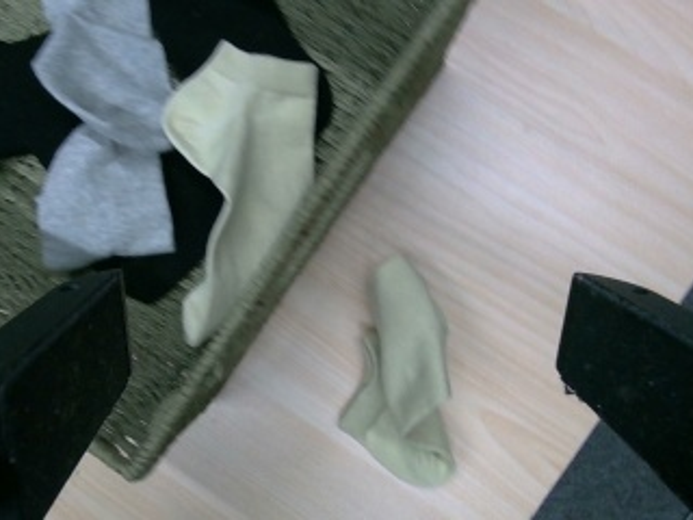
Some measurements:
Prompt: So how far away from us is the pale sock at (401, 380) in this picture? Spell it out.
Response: Twenty-nine centimetres.

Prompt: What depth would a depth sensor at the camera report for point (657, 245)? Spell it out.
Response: Twenty-nine centimetres.

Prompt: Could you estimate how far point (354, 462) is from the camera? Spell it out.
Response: Twenty-nine centimetres.

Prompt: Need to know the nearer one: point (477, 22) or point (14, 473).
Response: Point (14, 473).

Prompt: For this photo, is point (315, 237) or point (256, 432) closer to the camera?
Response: Point (315, 237).

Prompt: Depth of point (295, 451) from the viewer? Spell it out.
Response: Twenty-nine centimetres.

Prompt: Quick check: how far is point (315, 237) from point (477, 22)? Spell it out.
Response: Seventeen centimetres.

